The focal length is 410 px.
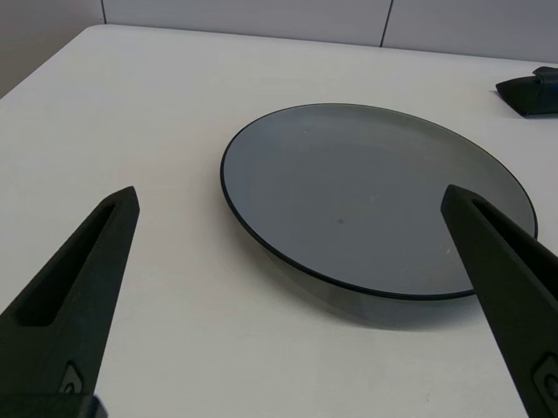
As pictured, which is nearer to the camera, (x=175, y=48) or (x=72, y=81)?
(x=72, y=81)

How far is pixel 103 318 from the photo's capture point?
89 mm

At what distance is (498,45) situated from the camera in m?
0.596

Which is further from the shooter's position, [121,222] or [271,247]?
[271,247]

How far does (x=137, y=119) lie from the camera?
1.245 feet

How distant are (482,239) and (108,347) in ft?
0.602

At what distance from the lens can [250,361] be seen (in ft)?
0.673

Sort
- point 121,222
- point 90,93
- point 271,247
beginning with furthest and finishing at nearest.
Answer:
point 90,93
point 271,247
point 121,222

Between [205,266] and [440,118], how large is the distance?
317 millimetres

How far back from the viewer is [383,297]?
0.222 metres

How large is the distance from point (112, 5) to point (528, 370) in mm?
637

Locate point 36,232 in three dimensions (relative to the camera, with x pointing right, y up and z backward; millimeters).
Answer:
(-160, -15, -259)

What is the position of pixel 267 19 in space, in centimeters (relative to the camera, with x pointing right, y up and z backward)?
(-1.7, 26.7, -57.2)

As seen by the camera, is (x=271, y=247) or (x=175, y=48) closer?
(x=271, y=247)

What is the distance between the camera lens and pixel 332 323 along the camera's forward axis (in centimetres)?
22.8

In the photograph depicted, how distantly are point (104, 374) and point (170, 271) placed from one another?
70 millimetres

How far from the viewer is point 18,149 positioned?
1.072 ft

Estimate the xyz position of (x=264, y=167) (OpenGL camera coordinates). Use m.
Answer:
(-0.012, 0.033, -0.320)

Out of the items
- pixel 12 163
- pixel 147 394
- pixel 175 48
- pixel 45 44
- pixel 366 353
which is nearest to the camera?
pixel 147 394

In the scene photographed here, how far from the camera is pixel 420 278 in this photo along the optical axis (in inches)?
9.78

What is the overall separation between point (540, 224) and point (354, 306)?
180 mm

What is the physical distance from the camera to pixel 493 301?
0.097m

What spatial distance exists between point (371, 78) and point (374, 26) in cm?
12.0
